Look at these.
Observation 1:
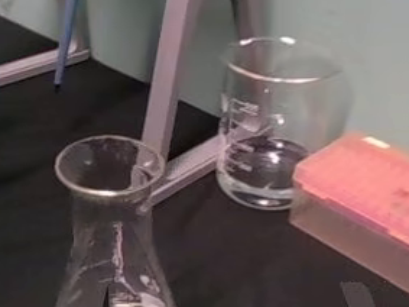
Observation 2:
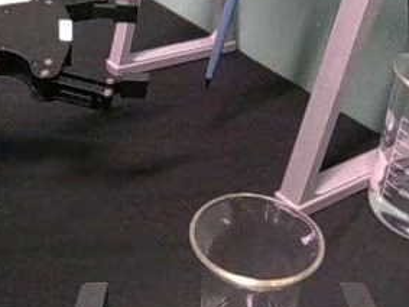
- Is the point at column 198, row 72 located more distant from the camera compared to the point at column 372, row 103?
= yes
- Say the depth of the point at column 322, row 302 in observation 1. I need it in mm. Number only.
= 382
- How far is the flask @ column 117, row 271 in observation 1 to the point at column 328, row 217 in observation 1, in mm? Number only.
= 212
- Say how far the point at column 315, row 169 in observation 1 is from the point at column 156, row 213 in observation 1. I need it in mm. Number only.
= 128
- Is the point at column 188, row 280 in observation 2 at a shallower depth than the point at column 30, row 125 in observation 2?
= yes
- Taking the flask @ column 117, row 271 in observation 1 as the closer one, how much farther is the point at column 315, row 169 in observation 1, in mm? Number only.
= 171
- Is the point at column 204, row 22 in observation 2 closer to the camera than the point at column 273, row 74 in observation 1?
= no
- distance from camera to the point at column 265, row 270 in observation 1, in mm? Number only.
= 404
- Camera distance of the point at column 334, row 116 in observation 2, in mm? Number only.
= 399
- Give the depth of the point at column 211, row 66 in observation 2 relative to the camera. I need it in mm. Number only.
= 478
